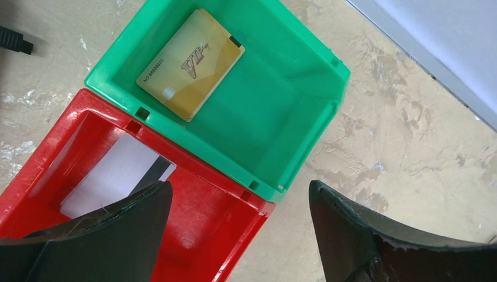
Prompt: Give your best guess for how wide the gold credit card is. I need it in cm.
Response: ~5.6 cm

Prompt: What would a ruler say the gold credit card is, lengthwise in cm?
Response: ~8.8 cm

